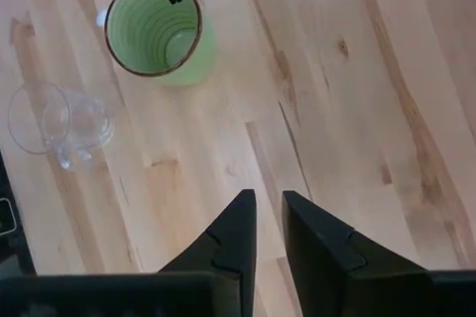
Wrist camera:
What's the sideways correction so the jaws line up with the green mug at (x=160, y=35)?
Left: 100 mm
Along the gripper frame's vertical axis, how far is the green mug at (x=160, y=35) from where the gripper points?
Up: 50 mm
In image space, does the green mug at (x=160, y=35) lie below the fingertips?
No
